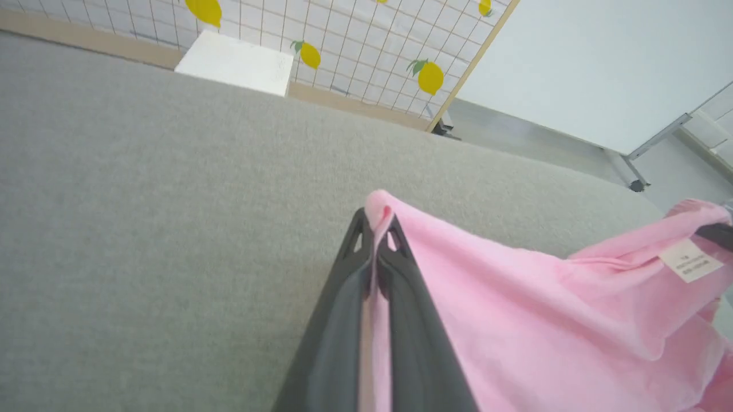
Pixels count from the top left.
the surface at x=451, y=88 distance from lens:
31.8 inches
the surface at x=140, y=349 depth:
5.1 inches
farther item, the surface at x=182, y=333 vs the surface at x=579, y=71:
the surface at x=579, y=71
